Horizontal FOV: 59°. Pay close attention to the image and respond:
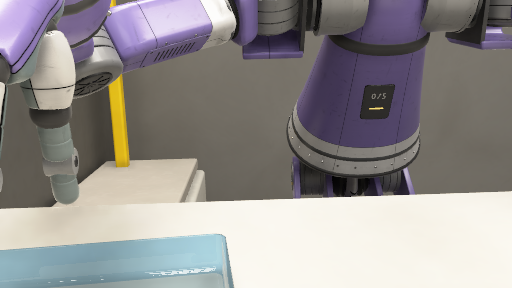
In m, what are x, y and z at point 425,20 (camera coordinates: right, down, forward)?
(0.262, -0.191, 0.696)

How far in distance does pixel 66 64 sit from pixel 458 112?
91.76 inches

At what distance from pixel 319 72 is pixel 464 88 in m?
1.705

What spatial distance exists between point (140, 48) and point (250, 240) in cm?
30.4

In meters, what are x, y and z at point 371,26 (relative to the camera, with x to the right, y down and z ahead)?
(0.180, -0.183, 0.702)

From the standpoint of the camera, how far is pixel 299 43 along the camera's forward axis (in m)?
0.732

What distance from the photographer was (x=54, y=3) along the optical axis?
230 millimetres

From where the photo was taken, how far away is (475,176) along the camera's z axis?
234.6cm

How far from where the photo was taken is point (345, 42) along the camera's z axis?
29.05 inches

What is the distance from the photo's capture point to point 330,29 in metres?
0.699

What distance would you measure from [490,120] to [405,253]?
7.274ft

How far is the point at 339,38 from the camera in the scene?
744mm

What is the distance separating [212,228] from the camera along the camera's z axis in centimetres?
41.8

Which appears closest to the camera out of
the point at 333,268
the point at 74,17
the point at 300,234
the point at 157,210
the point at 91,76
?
the point at 333,268

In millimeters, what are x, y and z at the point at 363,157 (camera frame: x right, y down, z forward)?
(210, 26, 877)

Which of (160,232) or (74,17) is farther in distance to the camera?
(160,232)

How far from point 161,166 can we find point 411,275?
1602 mm

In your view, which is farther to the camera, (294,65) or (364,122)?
(294,65)

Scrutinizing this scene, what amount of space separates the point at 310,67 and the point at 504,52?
3.152 feet

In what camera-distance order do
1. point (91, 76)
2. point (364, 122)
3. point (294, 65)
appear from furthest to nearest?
point (294, 65) → point (364, 122) → point (91, 76)

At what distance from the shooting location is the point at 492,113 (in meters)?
2.280

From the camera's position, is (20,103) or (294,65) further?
(294,65)

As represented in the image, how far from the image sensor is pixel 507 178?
235.4 cm
